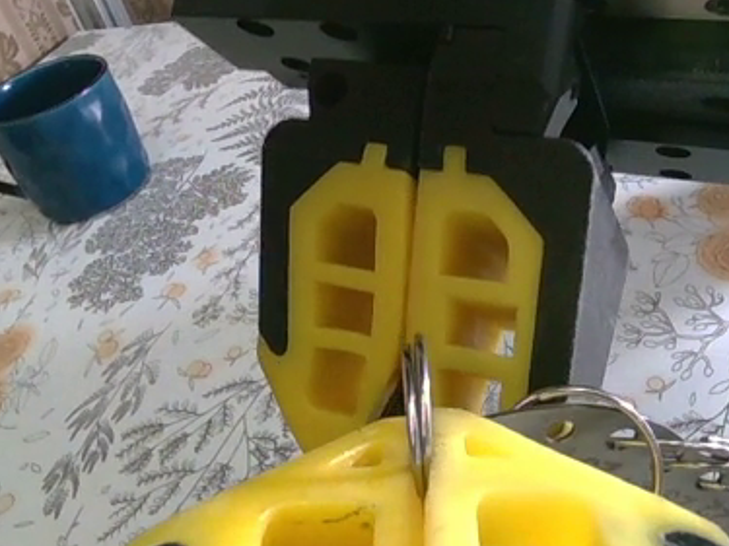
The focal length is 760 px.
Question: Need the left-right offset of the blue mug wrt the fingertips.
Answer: Left: 22 cm

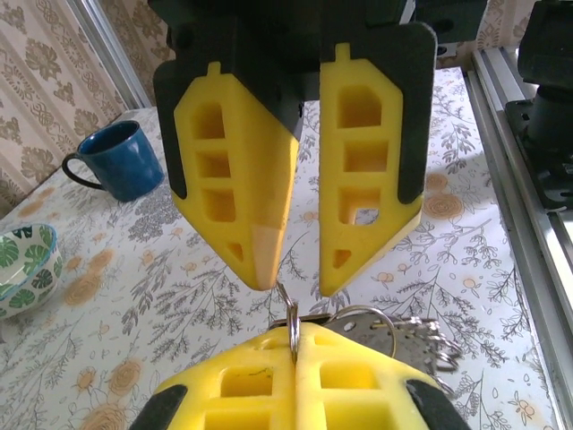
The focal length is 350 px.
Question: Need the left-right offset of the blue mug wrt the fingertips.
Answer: Left: 22 cm

